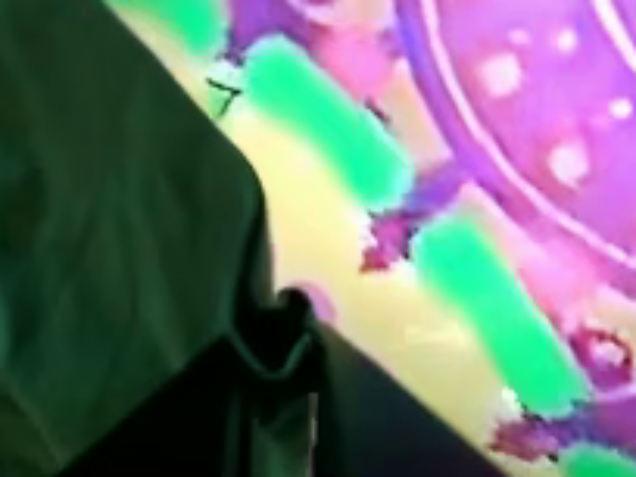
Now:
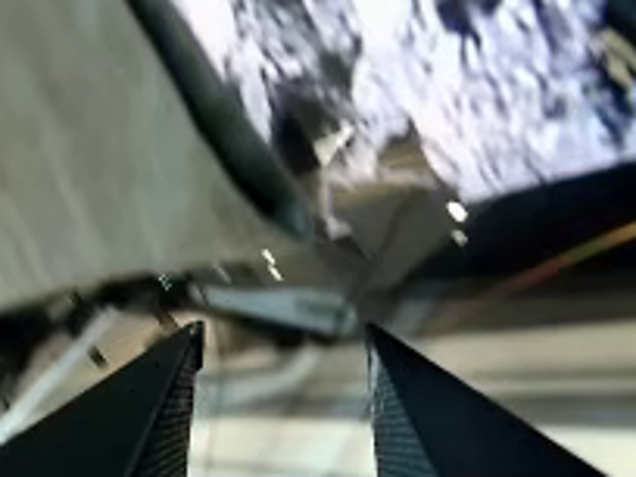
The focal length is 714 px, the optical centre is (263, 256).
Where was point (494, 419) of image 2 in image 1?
on the gripper
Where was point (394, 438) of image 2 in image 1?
on the gripper
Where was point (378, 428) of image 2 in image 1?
on the gripper
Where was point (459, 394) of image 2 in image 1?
on the gripper
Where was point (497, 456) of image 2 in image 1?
on the gripper
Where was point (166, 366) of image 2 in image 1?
on the gripper
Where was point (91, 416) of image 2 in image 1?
on the gripper
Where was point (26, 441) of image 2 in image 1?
on the gripper
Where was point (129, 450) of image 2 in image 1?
on the gripper
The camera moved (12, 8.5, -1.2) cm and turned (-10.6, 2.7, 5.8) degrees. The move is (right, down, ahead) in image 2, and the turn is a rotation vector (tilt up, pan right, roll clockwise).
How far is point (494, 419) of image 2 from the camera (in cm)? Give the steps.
In image 1: it moves with the camera, so can't triangulate
Depth ≈ 11.6 cm
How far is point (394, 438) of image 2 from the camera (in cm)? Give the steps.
In image 1: it moves with the camera, so can't triangulate
Depth ≈ 13.8 cm
